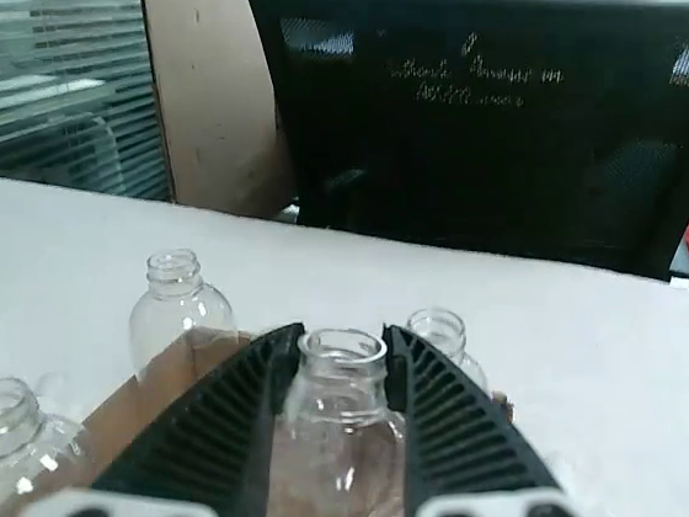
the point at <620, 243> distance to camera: 590 millimetres
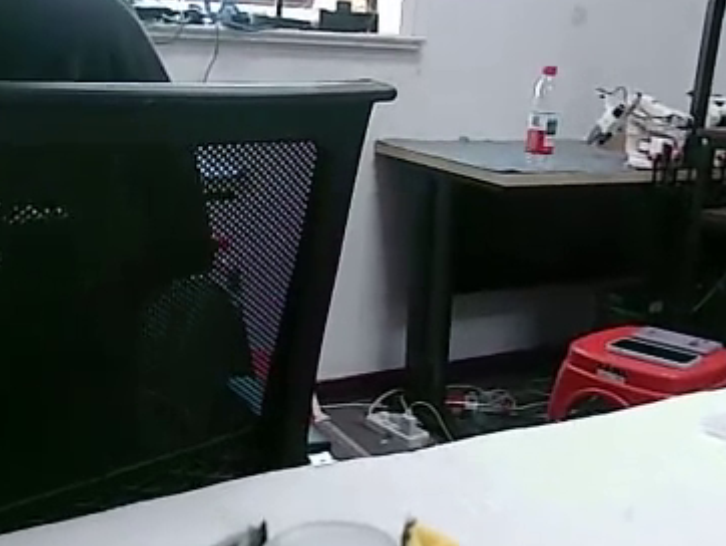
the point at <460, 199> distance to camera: 2338 millimetres
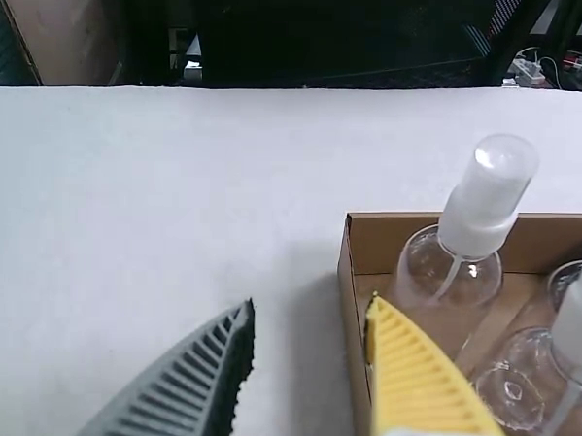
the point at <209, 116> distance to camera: 417 millimetres
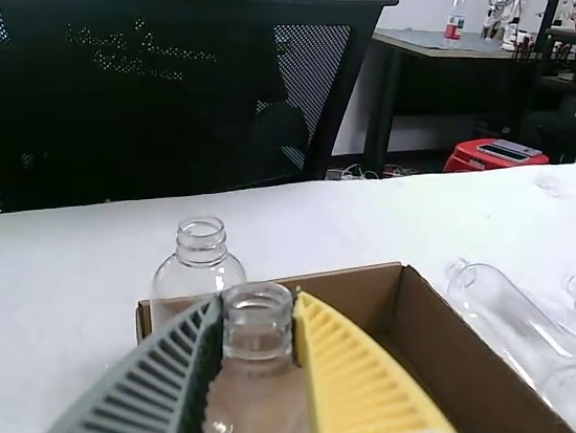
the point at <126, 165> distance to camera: 588 millimetres
